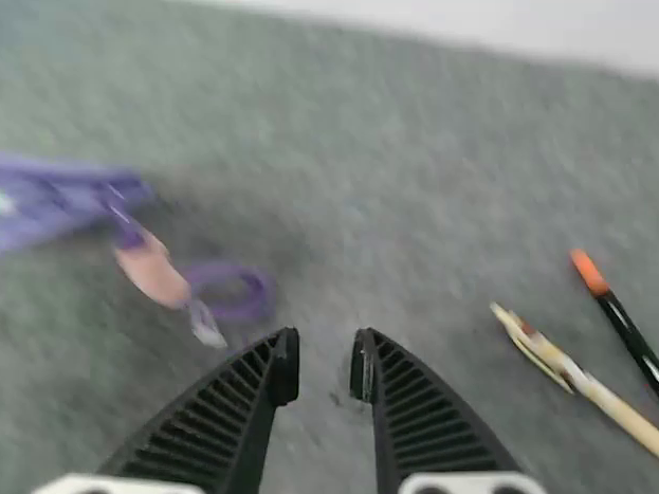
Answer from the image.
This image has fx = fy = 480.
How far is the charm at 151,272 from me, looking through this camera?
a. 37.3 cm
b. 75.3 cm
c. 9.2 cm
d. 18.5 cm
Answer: d. 18.5 cm
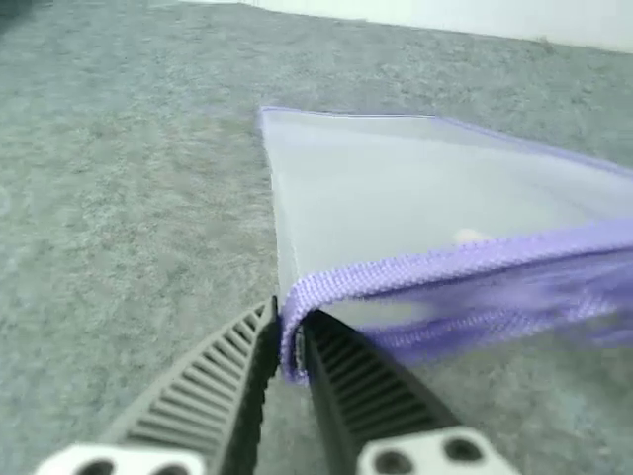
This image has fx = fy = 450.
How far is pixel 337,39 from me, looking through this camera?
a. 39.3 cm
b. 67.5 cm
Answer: a. 39.3 cm
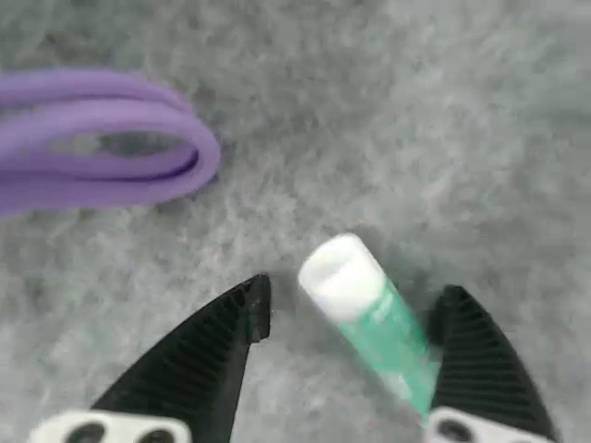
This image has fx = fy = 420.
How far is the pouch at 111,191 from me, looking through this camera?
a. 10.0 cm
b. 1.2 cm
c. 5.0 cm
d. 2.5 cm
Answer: a. 10.0 cm
